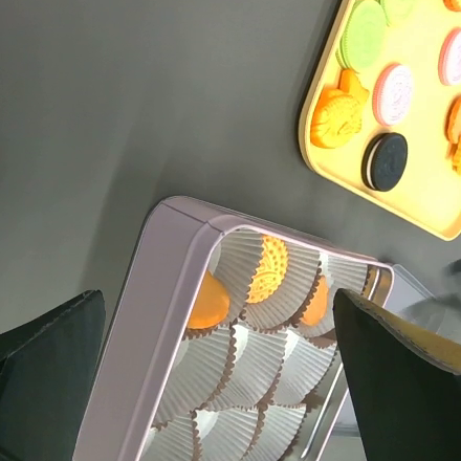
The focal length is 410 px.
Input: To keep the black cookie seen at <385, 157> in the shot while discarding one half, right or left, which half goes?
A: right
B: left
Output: B
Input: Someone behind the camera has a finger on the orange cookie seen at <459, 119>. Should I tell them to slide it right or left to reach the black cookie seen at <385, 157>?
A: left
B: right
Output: A
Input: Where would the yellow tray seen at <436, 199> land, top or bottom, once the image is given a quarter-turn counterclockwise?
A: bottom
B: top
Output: B
